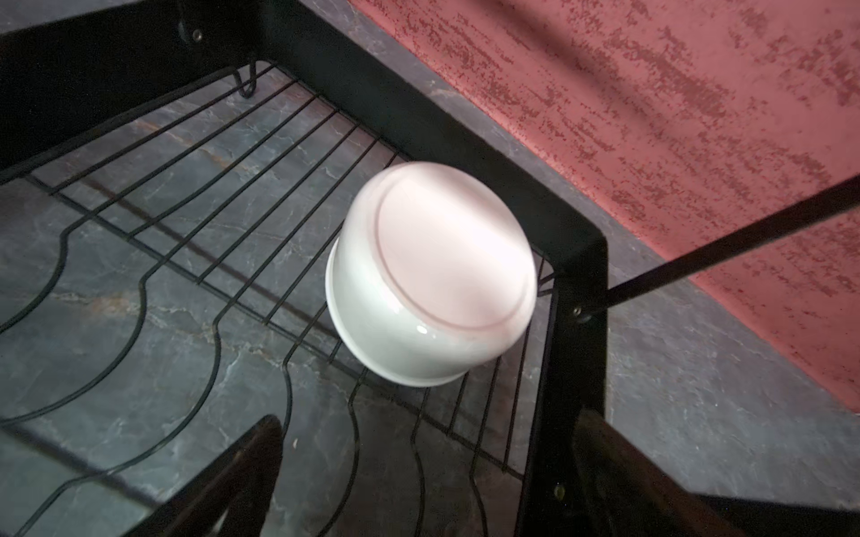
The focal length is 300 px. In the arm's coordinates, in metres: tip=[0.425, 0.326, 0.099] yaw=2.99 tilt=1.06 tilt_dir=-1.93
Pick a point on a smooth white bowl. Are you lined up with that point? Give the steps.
Smooth white bowl: pixel (432, 274)
Going straight down, the gripper lands at: (366, 446)
Gap right in the picture ≈ 0.007 m
Gap up in the picture ≈ 0.058 m
Picture right, in the arm's axes = (cos(yaw), sin(yaw)) = (cos(2.99), sin(2.99)) = (-0.989, 0.151)
Picture up, in the arm's axes = (-sin(yaw), cos(yaw)) = (-0.151, -0.989)
Move = gap right × picture right + gap up × picture up = 0.007 × (-0.989, 0.151) + 0.058 × (-0.151, -0.989) = (-0.016, -0.056) m
Target = tip + move = (0.425, 0.326) + (-0.016, -0.056) = (0.409, 0.270) m
Distance to move = √((-0.016)² + (-0.056)²) = 0.058 m
Lined up (within 0.02 m)? 0.058 ≥ 0.02, so no
